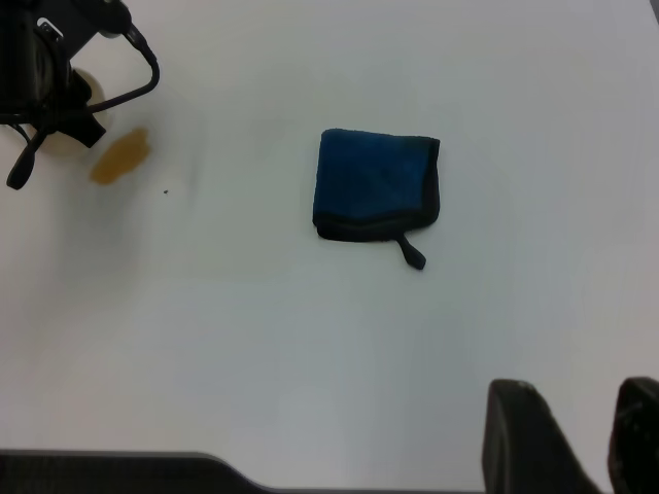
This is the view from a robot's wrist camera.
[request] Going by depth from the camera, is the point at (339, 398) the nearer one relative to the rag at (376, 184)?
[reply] yes
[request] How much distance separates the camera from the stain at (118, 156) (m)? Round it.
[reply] 0.63 m
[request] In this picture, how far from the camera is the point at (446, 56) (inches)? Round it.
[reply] 27 in
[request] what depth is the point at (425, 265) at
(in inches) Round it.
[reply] 22 in
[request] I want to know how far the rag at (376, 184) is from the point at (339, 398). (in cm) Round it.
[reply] 20 cm
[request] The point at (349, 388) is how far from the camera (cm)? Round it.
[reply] 50 cm
